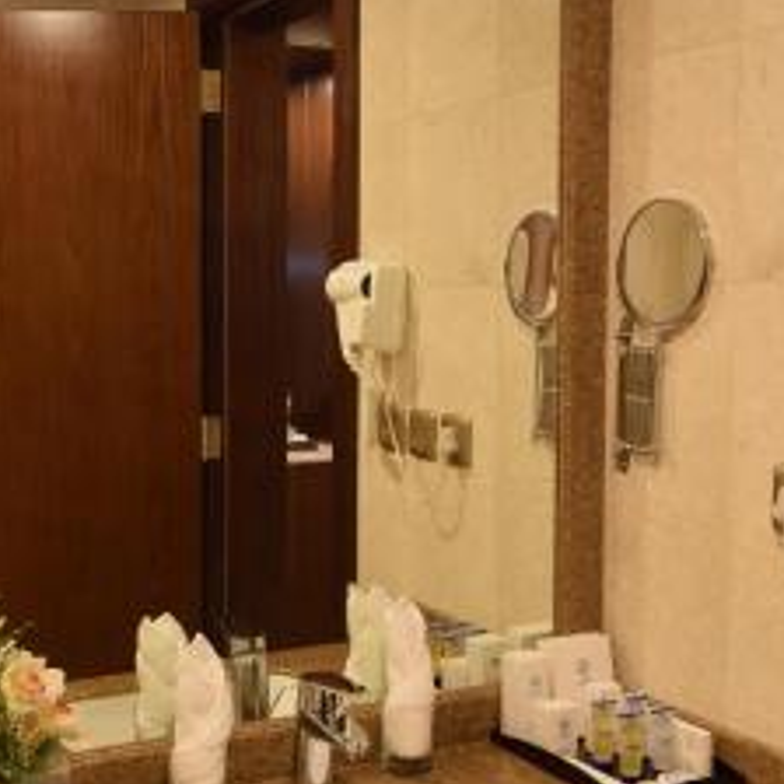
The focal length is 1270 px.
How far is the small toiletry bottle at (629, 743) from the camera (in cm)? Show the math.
Edges: (632, 693), (631, 781)
True size ≈ 10.4 cm
Size in the image = √((632 − 631)² + (781 − 693)²) = 88 px
Distance = focal length × true size ÷ size in the image = 1270 × 10.4 ÷ 88 = 150.1 cm
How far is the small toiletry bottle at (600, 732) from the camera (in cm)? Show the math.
Edges: (605, 694), (602, 768)
True size ≈ 9.0 cm
Size in the image = √((605 − 602)² + (768 − 694)²) = 74 px
Distance = focal length × true size ÷ size in the image = 1270 × 9.0 ÷ 74 = 154.5 cm
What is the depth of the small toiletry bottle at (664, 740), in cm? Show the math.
Edges: (658, 700), (663, 772)
True size ≈ 8.6 cm
Size in the image = √((663 − 658)² + (772 − 700)²) = 72 px
Distance = focal length × true size ÷ size in the image = 1270 × 8.6 ÷ 72 = 151.7 cm
